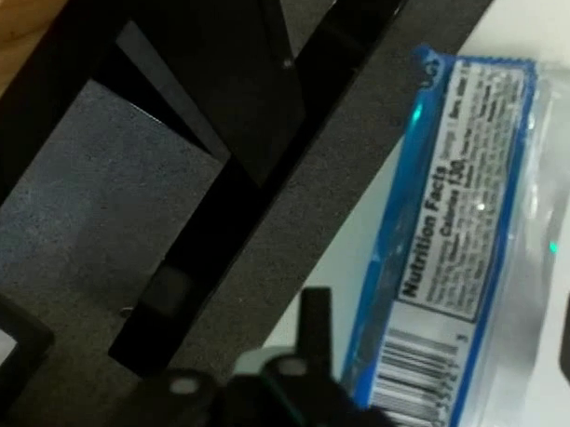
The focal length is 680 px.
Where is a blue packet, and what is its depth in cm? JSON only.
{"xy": [454, 286], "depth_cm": 15.6}
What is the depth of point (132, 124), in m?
0.977
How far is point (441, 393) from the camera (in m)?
0.153
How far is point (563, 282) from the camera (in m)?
0.186
